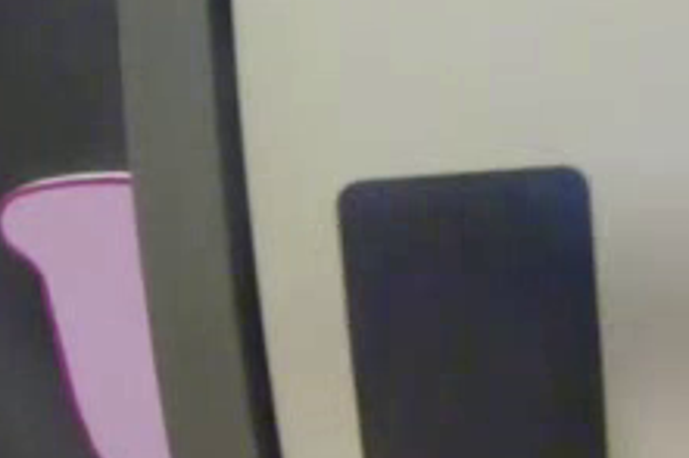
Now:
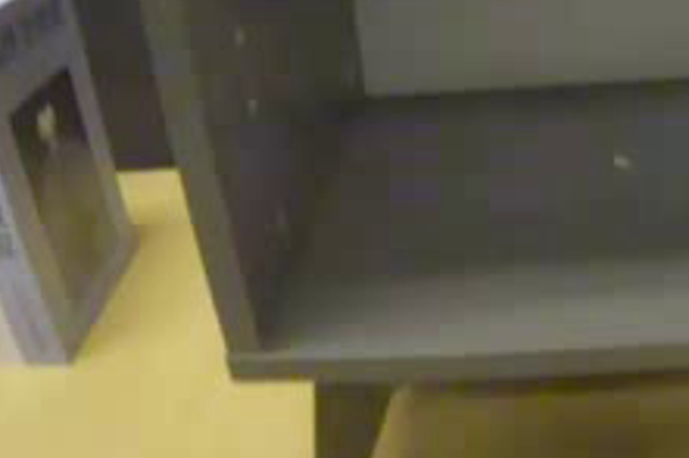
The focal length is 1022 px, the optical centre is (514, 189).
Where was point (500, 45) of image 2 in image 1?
out of view
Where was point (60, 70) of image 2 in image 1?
out of view
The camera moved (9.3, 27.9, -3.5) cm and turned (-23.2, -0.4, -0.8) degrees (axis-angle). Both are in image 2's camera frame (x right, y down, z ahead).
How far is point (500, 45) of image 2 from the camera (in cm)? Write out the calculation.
Match in image 1: out of view, so can't triangulate
Depth ≈ 60.0 cm
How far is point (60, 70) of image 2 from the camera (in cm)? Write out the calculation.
Match in image 1: out of view, so can't triangulate
Depth ≈ 60.8 cm
